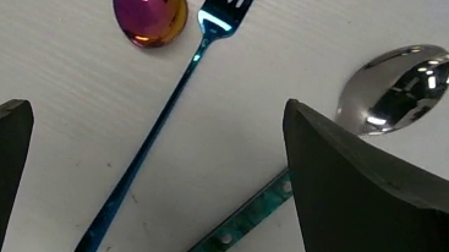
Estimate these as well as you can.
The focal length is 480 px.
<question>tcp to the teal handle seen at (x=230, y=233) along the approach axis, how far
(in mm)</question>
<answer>14mm.</answer>
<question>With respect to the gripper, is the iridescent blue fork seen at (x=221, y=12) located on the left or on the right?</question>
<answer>Right.</answer>
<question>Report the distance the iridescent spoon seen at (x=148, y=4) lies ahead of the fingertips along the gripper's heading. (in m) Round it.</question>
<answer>0.10m.</answer>
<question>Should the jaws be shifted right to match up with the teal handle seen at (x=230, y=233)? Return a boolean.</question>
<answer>True</answer>
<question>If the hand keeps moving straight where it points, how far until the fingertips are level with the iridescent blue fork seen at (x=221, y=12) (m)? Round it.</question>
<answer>0.11m.</answer>
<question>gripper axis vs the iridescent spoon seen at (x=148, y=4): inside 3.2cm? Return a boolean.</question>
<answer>False</answer>
